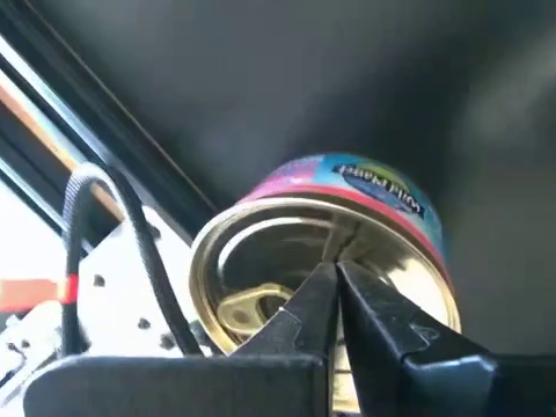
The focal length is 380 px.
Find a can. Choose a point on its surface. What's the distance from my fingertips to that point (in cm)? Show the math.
Where the fingertips would meet: at (340, 278), depth ≈ 11.0 cm
Can: at (334, 209), depth ≈ 10.6 cm
Forward = object depth − fingertip depth = 10.6 − 11.0 = -0.4 cm
Right of the fingertips ≈ -0.2 cm
Down from the fingertips ≈ -2.0 cm
Distance = √(forward² + right² + down²) = √((-0.4)² + (-0.2)² + (-2.0)²) = 2.0 cm
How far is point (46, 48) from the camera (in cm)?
15.7
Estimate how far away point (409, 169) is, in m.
0.138
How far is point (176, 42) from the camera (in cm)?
14.0
